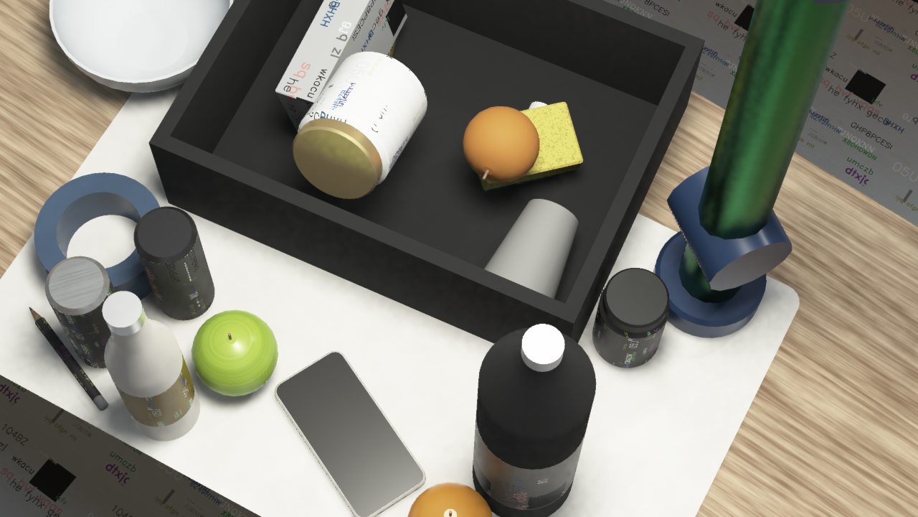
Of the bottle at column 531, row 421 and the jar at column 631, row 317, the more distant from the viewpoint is the jar.
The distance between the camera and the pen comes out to 1.5 m.
